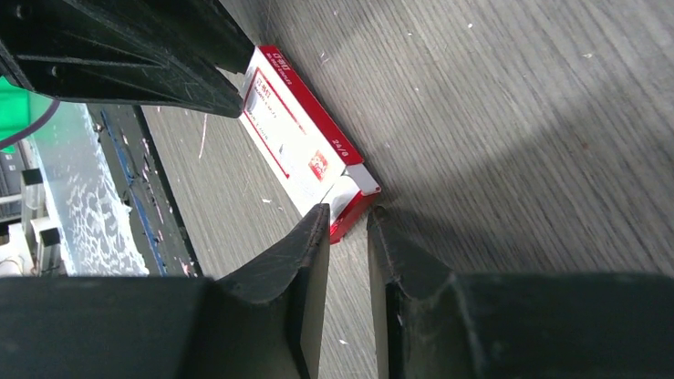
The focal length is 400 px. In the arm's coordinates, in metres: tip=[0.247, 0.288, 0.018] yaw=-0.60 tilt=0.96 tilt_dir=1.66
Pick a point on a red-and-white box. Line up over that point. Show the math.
Red-and-white box: at (315, 160)
Spot straight below the gripper: (346, 212)
Gap right in the image: about -0.013 m
Gap up in the image: about 0.019 m
Image right, in the arm's axes = (cos(yaw), sin(yaw)) = (cos(-0.60), sin(-0.60)) = (0.825, -0.565)
Image up, in the arm's axes = (-sin(yaw), cos(yaw)) = (0.565, 0.825)
Move = gap right * image right + gap up * image up = -0.013 * (0.825, -0.565) + 0.019 * (0.565, 0.825) = (0.000, 0.023) m
Target = tip + move = (0.247, 0.288) + (0.000, 0.023) = (0.247, 0.311) m
Length of the move = sqrt(0.000^2 + 0.023^2) = 0.023 m
Lined up before moving (within 0.02 m)? 0.023 >= 0.02, so no
